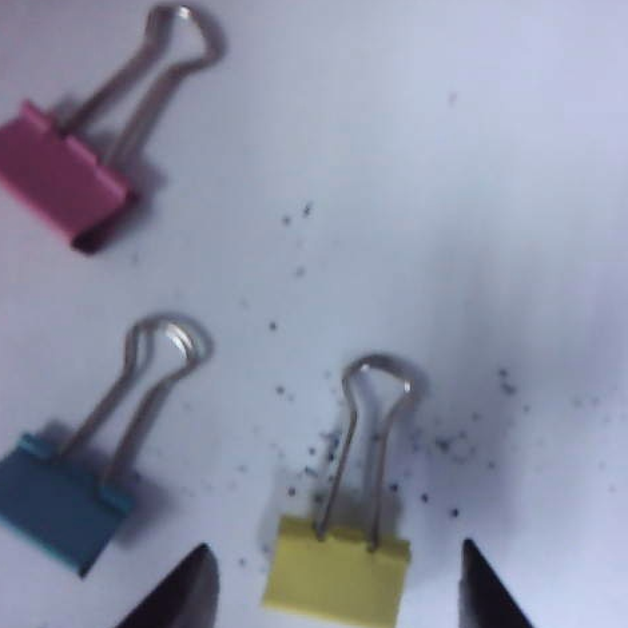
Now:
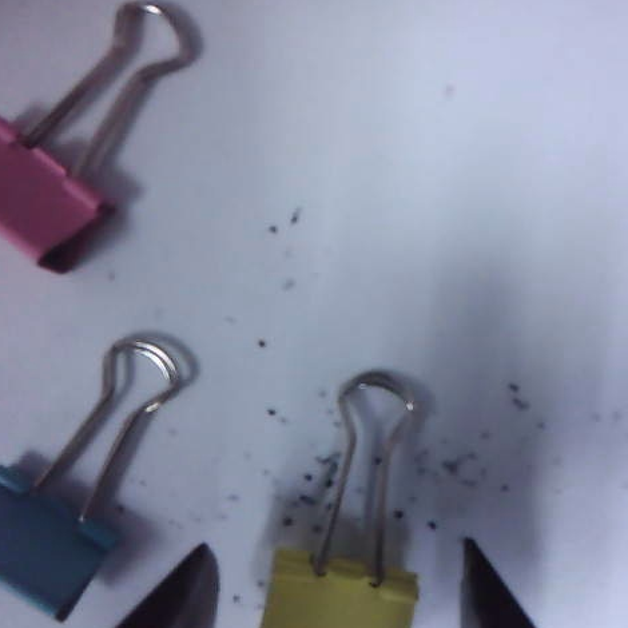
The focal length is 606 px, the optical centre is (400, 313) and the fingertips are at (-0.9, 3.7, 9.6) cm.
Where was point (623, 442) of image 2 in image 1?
[600, 425]
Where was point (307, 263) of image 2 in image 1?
[315, 253]
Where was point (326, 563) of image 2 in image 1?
[327, 530]
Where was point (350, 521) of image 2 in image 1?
[349, 492]
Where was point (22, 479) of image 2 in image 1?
[46, 446]
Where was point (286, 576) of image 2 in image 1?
[289, 542]
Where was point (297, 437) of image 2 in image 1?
[302, 414]
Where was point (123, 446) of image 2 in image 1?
[142, 419]
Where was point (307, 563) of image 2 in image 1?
[310, 529]
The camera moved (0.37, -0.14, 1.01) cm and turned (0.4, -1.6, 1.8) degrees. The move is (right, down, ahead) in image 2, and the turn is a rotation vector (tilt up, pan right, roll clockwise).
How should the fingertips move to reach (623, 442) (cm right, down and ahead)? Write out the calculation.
Match in image 1: (600, 425)
Lens distortion: small, but the point shifts too little to triangulate reliably
Depth by eye ≈ 11.4 cm
Right of the camera = (x - centre x) · depth / focal length = (623 - 400) · 11.4 / 606 = 4.2 cm
Down from the camera = (y - centre y) · depth / focal length = (442 - 313) · 11.4 / 606 = 2.4 cm
Offset = (right, down, depth) - fingertips = (4.2, 2.4, 11.4) - (-0.9, 3.7, 9.6) = (5.1, -1.3, 1.8) cm
Would closing now pinch that exact spot? no
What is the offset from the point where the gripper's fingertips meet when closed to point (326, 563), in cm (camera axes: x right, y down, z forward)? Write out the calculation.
Match in image 1: (327, 530)
Lens distortion: small
Corrected for the turn = (327, 530) rotated by (-0.4, 1.6, -1.8) degrees = (351, 536)
Disparity in y = 536 - 563 = -27 px
Pixels from centre = 536 - 313 = 223 px
Depth = (focal length · move down - pixels from centre · move ahead) / disparity = (606 · (-0.14) - 223 · 1.01) / (-27) = (-84.84 - 225.23) / (-27) = -310.07 / (-27) = 11.5 cm
Right of the camera = (x - centre x) · depth / focal length = (326 - 400) · 11.5 / 606 = -1.4 cm
Down from the camera = (y - centre y) · depth / focal length = (563 - 313) · 11.5 / 606 = 4.7 cm
Offset = (right, down, depth) - fingertips = (-1.4, 4.7, 11.5) - (-0.9, 3.7, 9.6) = (-0.5, 1.0, 1.9) cm
Would closing now pinch that exact spot? no
